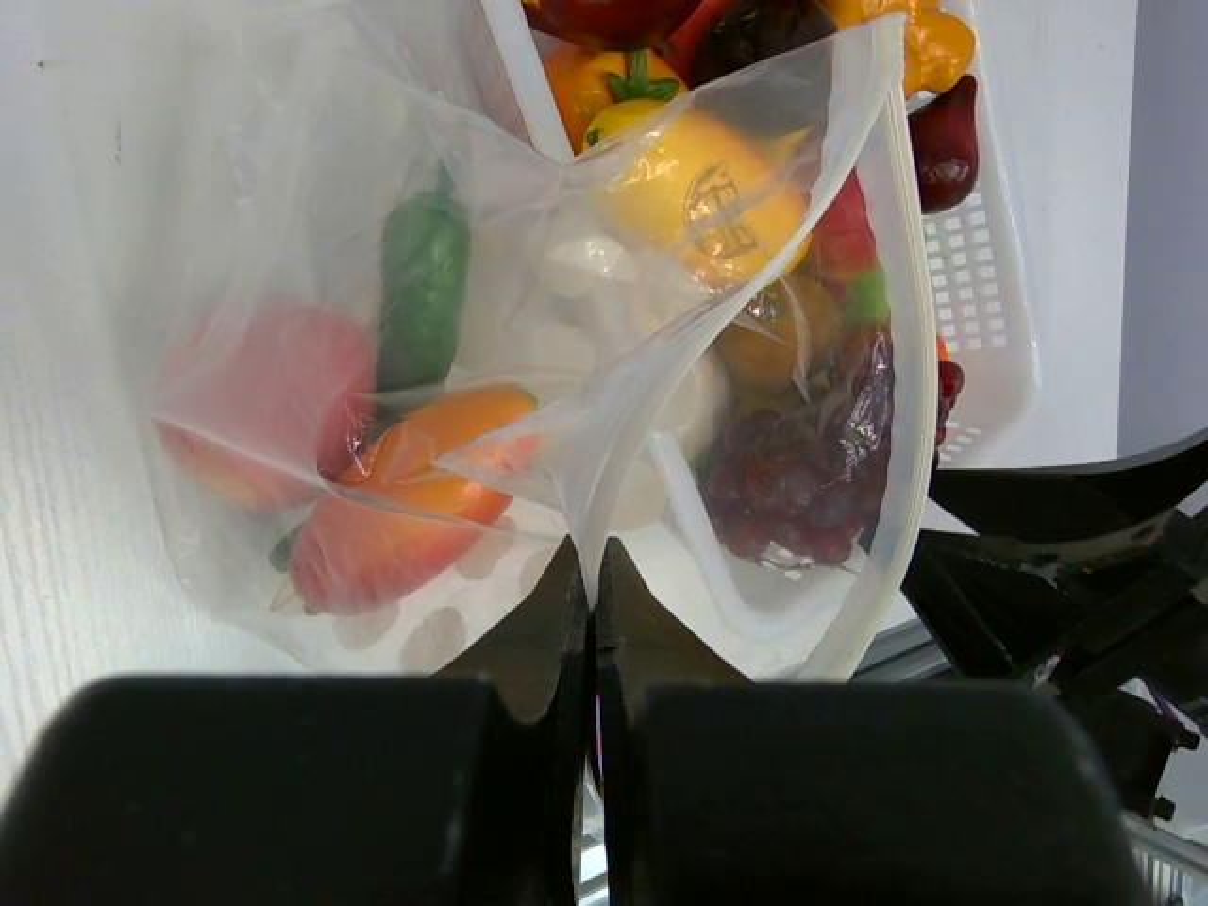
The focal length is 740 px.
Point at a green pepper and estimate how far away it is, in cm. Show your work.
Pixel: (421, 284)
Opposite edges: (420, 385), (427, 189)
Size in the image = sqrt((427 - 420)^2 + (385 - 189)^2) = 196 px
True size: about 8.1 cm
Depth = focal length * true size / size in the image = 740 * 8.1 / 196 = 30.6 cm
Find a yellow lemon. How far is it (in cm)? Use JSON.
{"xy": [706, 187], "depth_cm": 26.6}
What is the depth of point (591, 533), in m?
0.137
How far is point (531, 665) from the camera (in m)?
0.082
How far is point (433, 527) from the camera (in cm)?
26.0
